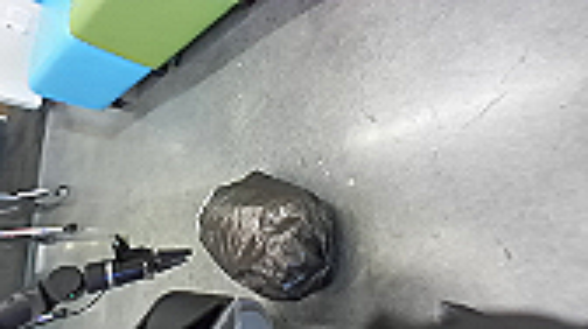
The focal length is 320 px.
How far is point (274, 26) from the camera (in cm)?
111.2
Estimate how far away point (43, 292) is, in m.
0.618
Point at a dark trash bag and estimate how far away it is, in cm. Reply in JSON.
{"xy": [267, 222], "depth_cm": 69.6}
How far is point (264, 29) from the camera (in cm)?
114.5
